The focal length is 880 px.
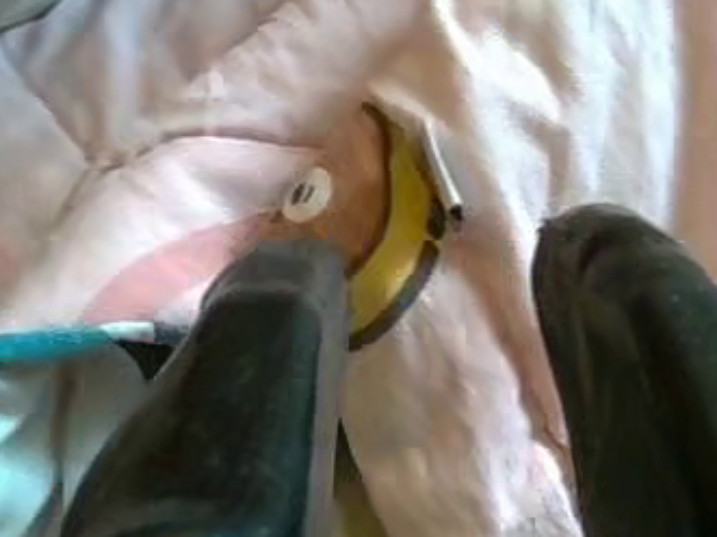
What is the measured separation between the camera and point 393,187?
189 mm

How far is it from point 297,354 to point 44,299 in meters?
0.118

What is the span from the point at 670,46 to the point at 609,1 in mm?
20

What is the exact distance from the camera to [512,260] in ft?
0.622

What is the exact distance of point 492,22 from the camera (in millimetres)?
198

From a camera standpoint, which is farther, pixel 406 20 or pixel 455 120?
pixel 406 20

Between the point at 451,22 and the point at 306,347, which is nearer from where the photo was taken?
the point at 306,347

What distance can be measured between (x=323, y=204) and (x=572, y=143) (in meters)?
0.059

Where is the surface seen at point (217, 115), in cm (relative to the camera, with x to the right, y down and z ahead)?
(-3.4, -3.7, 21.7)

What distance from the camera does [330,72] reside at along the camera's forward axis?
0.727ft

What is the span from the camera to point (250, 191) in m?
0.201

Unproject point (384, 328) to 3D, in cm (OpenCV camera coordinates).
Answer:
(0.5, 1.3, 18.9)

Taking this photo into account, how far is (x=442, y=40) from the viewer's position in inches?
7.63

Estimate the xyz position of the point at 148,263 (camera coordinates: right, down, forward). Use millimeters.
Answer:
(-45, -1, 187)

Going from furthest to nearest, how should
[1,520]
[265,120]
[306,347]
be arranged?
[265,120], [1,520], [306,347]

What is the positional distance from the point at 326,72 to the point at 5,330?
100 mm

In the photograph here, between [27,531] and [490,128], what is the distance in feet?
0.425

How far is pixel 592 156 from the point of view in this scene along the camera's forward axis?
0.661 feet

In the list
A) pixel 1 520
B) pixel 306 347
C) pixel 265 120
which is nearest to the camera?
pixel 306 347

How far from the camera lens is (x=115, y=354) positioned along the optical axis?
0.585ft

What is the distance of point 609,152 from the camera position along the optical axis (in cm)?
20.4

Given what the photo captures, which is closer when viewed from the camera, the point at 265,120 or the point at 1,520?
the point at 1,520

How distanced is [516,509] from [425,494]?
0.069ft
